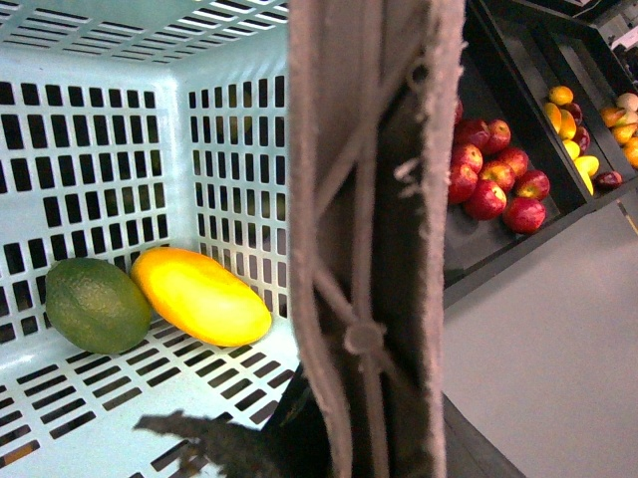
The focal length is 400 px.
Q: What is the Euclidean distance between the mango at (200, 295) and the avocado at (96, 304)? (Unit: cm)
A: About 6.7 cm, straight-line.
Q: distance the slotted floor at (101, 399) and pixel (76, 16)
(Unit: cm)
A: Roughly 21.6 cm in a straight line.
Q: Which is closer to where the photo was taken from, the slotted floor at (101, 399) or the mango at (200, 295)?
A: The slotted floor.
Q: What is the depth value of pixel (77, 255)? (Unit: cm)
A: Approximately 29.0 cm.
Q: Depth ordering question: pixel (357, 384) in front of pixel (124, 288) relative to the camera? Yes or no?
A: yes
